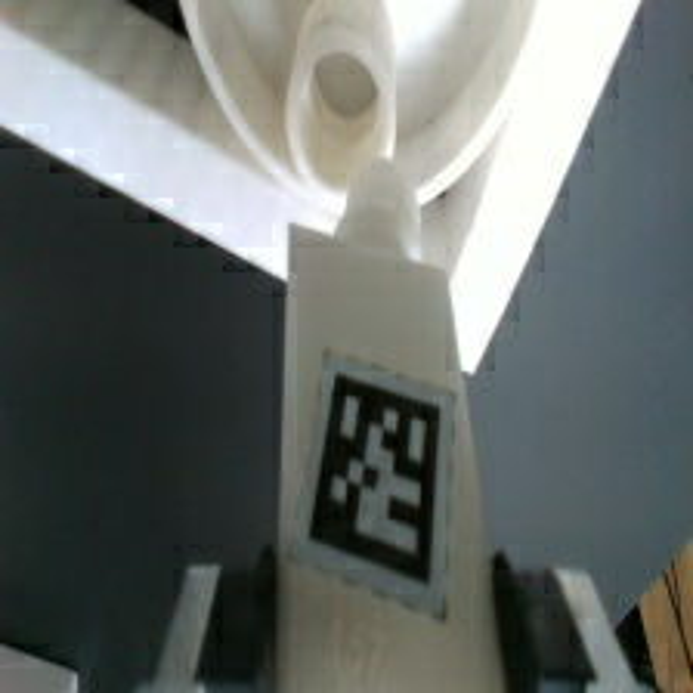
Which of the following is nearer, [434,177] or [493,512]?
[434,177]

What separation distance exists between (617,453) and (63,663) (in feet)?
1.21

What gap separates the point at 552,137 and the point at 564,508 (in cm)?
14.9

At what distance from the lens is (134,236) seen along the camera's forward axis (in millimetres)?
202

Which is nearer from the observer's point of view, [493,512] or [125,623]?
[493,512]

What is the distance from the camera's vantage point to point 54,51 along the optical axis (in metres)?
0.14

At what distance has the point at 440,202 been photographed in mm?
177

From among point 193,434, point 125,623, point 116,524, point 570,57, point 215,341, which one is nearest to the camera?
point 570,57

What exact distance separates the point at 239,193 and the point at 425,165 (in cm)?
5.9

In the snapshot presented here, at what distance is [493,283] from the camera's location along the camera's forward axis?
6.43 inches

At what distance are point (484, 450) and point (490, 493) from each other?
20 mm

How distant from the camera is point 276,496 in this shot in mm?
264

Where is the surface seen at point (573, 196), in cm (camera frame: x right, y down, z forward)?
(8.4, -3.1, 18.4)

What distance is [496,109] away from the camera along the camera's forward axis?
0.456 feet

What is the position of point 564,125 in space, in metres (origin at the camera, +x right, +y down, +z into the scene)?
(0.061, -0.035, 0.140)

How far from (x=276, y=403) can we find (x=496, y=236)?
0.12 meters

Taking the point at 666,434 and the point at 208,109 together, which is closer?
the point at 208,109

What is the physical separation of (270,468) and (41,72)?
0.15 m

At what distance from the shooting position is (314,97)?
15.5cm

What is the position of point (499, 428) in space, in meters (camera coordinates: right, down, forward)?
(0.071, 0.024, 0.234)

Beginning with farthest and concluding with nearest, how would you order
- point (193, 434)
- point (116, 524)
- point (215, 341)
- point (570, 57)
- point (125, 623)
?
point (125, 623) → point (116, 524) → point (193, 434) → point (215, 341) → point (570, 57)

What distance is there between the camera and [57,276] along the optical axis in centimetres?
21.2

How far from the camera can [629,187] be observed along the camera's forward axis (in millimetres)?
181
